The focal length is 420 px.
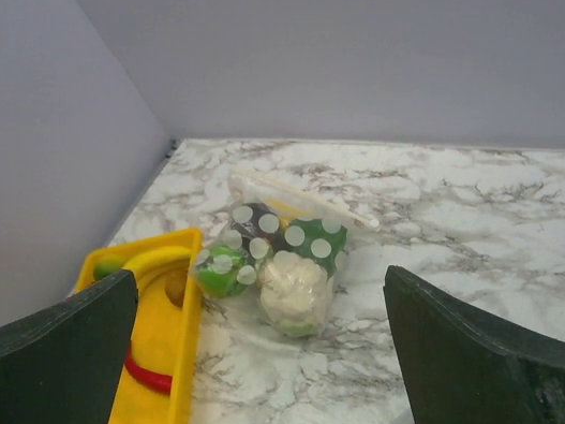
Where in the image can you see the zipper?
(306, 200)

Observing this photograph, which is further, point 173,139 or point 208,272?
point 173,139

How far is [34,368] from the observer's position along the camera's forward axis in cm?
8.3

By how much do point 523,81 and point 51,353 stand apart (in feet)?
2.373

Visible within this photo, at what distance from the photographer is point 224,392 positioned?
60.5 cm

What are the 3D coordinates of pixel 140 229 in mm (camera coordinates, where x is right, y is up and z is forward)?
(-306, -37, 904)

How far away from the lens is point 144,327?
0.725 m

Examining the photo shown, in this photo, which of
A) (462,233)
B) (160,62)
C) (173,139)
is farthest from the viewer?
(173,139)

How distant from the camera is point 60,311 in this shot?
0.100m

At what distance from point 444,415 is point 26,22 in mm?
940

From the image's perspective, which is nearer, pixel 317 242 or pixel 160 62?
pixel 317 242

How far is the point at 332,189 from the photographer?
79.7cm

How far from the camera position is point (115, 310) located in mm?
125

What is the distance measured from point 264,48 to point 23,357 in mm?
771

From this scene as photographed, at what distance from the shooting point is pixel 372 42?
686mm

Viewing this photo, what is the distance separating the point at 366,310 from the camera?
61.7 cm

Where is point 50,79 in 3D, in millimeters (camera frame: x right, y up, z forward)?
(-458, 260, 823)

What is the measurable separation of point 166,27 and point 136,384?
2.164 ft
